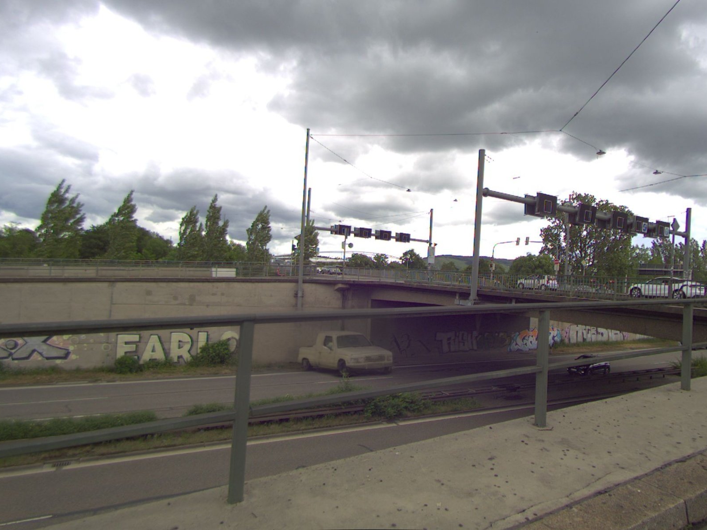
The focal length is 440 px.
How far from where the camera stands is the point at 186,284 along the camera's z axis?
3185cm

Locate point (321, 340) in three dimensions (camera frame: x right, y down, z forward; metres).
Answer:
(-2.68, 6.06, 36.59)

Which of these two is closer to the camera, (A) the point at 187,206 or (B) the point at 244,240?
(A) the point at 187,206

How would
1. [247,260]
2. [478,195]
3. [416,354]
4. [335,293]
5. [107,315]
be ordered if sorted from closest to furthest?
[478,195]
[107,315]
[335,293]
[416,354]
[247,260]

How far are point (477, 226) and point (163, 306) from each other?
72.1 feet

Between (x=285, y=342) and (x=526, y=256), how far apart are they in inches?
2069

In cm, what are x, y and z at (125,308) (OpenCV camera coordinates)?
(-1530, 285, 3009)

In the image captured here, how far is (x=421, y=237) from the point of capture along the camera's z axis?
207 feet

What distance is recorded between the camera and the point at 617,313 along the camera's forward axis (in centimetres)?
1905

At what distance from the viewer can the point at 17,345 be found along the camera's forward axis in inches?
1081

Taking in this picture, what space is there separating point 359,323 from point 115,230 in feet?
73.7

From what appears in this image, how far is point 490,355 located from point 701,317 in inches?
1053

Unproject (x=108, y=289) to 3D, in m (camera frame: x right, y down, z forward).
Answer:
(-16.21, 1.59, 29.65)

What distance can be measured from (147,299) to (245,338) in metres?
7.37

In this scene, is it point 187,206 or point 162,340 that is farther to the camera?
point 187,206

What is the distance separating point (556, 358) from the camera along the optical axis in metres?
41.2

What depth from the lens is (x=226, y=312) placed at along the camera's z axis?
33074 millimetres

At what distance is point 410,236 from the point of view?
62.2m

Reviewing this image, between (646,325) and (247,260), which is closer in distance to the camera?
(646,325)

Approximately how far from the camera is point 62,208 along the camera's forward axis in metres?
36.9

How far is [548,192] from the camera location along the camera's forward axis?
88.7ft

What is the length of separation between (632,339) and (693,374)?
24.8 metres

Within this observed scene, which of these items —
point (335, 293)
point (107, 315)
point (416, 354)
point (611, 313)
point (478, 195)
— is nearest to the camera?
point (611, 313)
